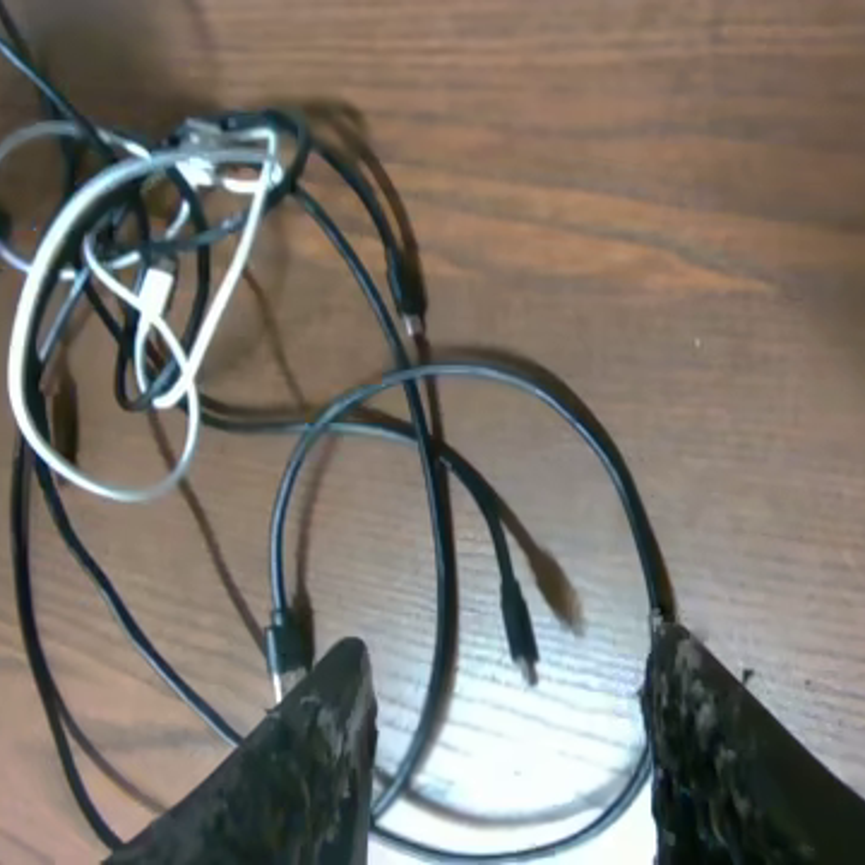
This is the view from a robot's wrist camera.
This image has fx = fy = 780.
Prompt: the small plug seen at (x=515, y=611) less than 7 centimetres from the end effector fingertips
Response: no

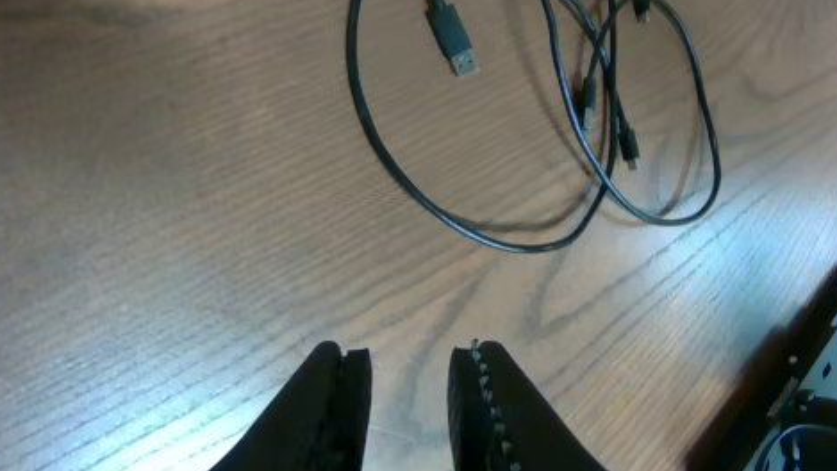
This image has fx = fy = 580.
Prompt: the small plug seen at (x=452, y=38) less than 20 centimetres from the end effector fingertips
Response: no

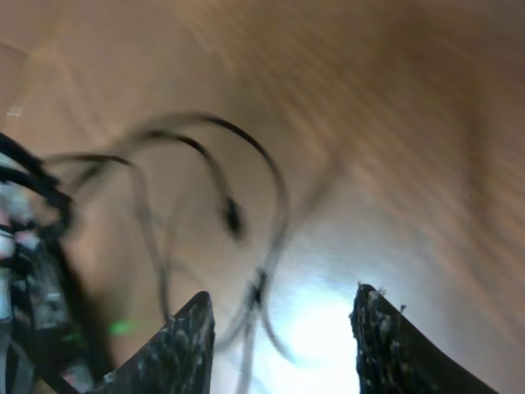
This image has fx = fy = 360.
Prompt: the black plug less than 15 centimetres from the end effector fingertips
Response: no

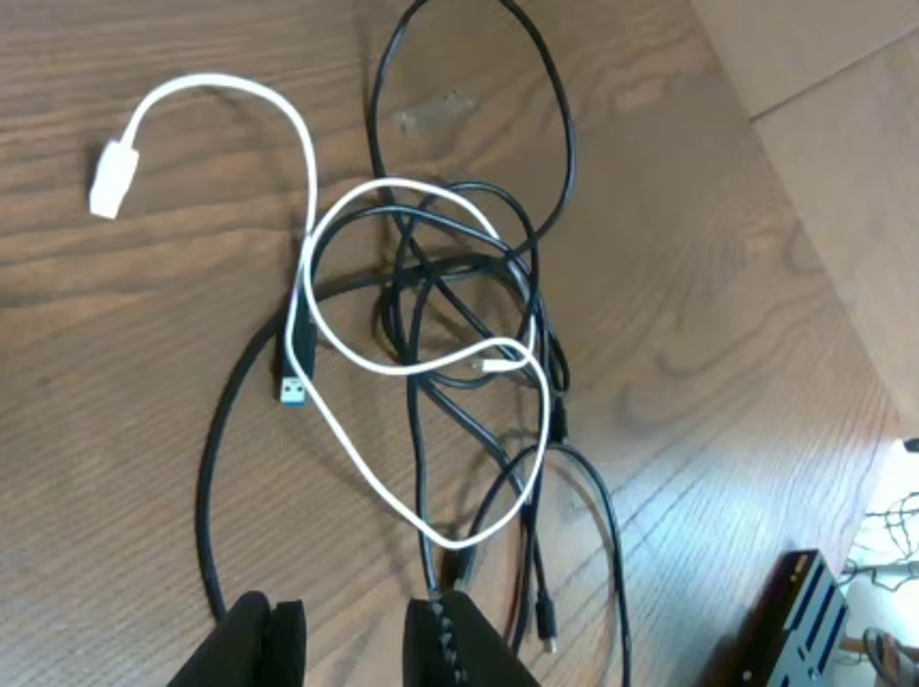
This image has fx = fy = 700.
Prompt: the white plug seen at (x=116, y=170) less than 10 centimetres from the end effector fingertips
Response: no

